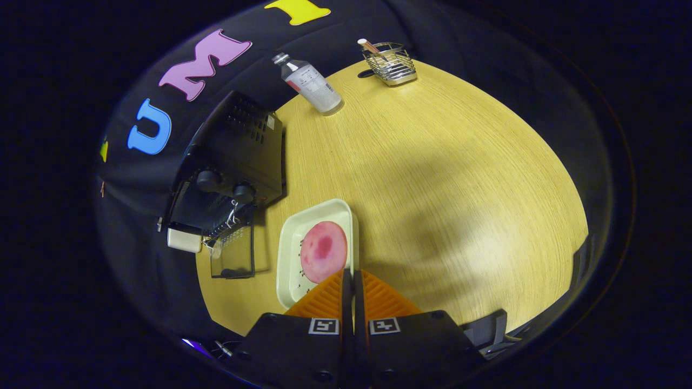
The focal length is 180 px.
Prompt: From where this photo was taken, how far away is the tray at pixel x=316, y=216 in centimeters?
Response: 21.3 cm

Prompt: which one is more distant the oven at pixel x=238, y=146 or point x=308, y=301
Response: The oven at pixel x=238, y=146

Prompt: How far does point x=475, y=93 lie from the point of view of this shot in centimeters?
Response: 18.4 cm

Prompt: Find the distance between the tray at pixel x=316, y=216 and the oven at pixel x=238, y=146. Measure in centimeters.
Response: 17.9 cm

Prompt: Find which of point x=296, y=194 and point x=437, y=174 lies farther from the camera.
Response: Point x=296, y=194

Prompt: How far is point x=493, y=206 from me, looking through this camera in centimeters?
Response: 14.9 cm

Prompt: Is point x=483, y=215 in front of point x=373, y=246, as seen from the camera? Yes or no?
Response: Yes

